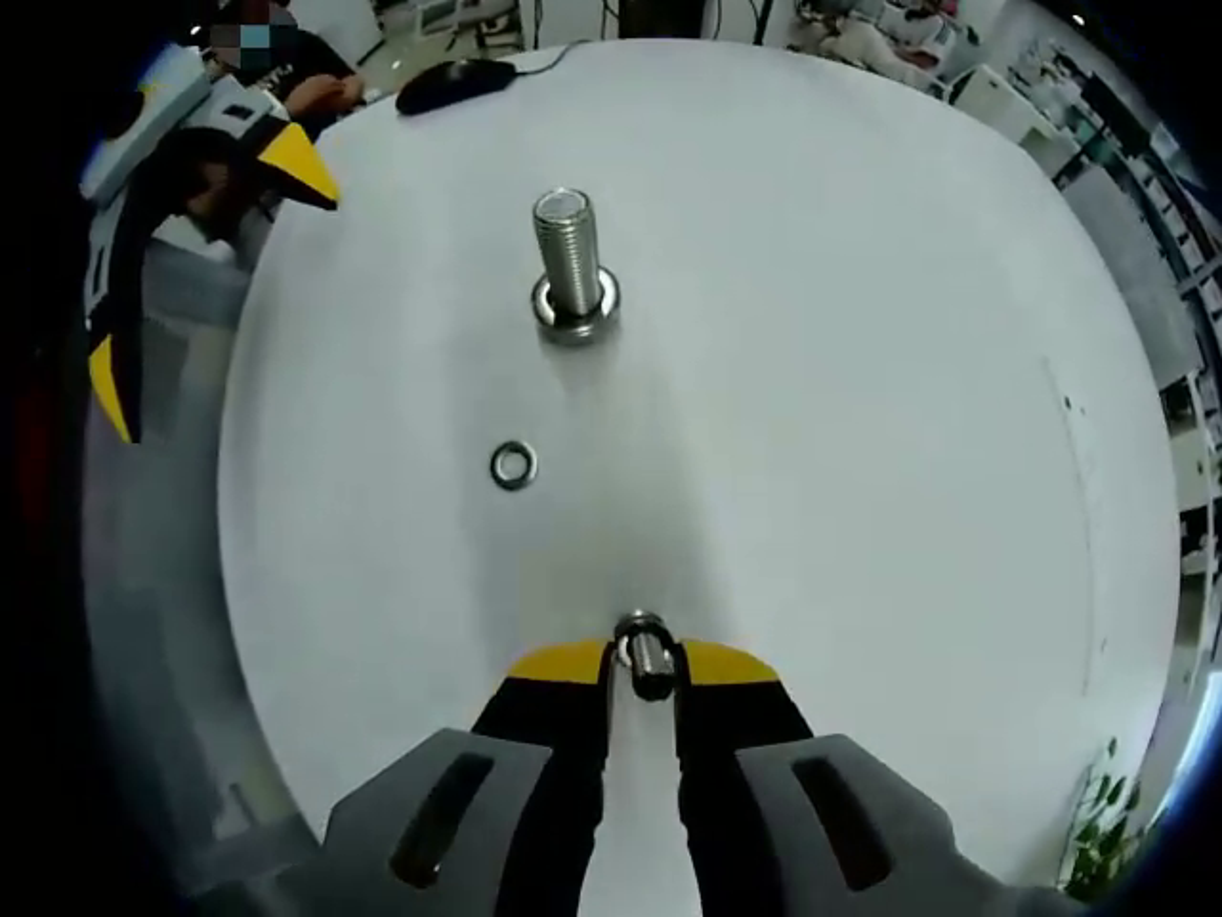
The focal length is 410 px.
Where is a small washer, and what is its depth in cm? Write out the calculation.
Pixel: (510, 449)
Edge pixels: (495, 482), (531, 447)
Size in the image = sqrt((531 - 495)**2 + (482 - 447)**2) = 50 px
Real size ~ 1.9 cm
Distance from the camera = focal length * real size / size in the image = 410 * 1.9 / 50 = 15.6 cm
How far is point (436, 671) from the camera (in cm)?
13.5
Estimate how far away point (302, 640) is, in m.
0.135
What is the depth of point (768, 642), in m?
0.138
